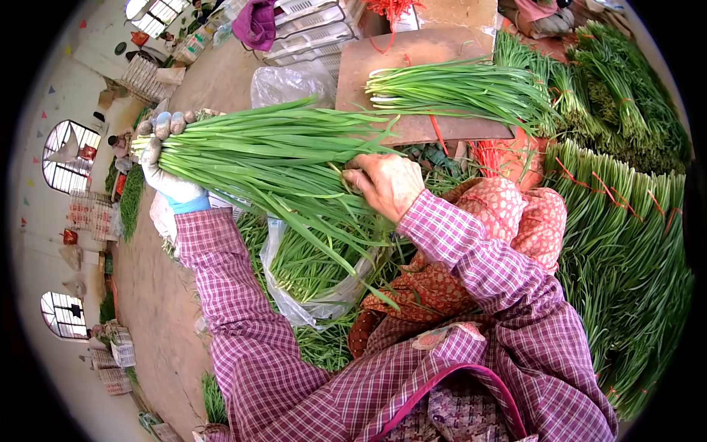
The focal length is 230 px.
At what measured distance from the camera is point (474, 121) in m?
0.406

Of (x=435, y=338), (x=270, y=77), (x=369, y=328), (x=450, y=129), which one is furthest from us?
(x=270, y=77)

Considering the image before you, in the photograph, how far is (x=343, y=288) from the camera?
1.982 ft

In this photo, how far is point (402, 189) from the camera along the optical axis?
0.263m

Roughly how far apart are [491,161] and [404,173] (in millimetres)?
606

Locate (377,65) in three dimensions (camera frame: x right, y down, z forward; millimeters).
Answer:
(60, -412, 516)

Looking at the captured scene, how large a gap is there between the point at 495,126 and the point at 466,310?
1.255ft

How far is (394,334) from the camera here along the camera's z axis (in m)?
0.394

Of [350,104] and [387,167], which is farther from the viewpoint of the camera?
[350,104]

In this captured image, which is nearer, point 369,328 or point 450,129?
point 450,129

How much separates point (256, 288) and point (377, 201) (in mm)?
228

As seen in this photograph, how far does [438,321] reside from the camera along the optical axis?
363mm

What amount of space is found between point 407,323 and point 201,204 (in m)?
0.408

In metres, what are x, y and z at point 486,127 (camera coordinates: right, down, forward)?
(0.277, -0.188, 0.394)

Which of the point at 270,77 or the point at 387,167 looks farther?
the point at 270,77

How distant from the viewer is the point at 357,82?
52.1 cm

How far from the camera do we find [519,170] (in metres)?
0.672

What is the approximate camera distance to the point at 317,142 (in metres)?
0.295

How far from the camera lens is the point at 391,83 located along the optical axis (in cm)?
42.8

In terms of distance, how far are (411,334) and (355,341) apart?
0.158 meters

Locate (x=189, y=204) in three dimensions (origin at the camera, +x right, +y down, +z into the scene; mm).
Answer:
(-218, -15, 237)

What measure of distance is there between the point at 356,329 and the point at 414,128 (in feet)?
1.561

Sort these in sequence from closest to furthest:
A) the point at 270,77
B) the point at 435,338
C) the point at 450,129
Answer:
the point at 435,338
the point at 450,129
the point at 270,77
